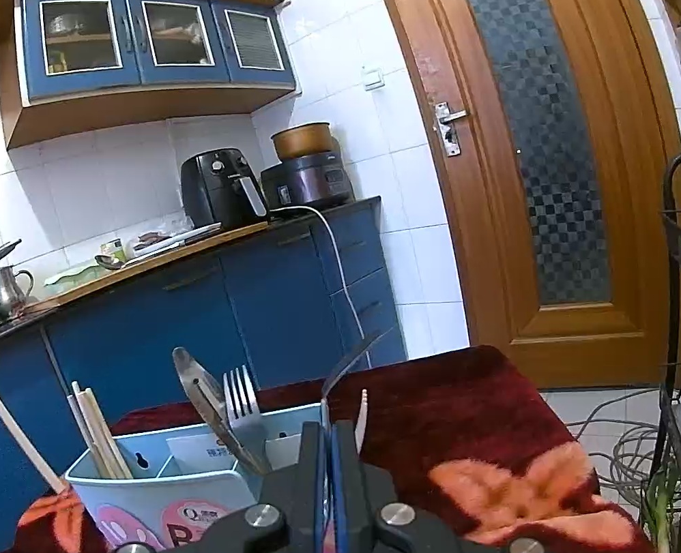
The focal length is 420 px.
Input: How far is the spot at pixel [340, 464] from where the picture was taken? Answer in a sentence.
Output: From the viewpoint of this photo, the spot at pixel [340, 464] is 10 cm away.
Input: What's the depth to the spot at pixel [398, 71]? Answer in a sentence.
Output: Along the camera's viewing axis, the spot at pixel [398, 71] is 138 cm out.
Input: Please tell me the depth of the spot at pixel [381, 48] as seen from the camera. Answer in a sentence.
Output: The camera sees the spot at pixel [381, 48] at a depth of 138 cm.
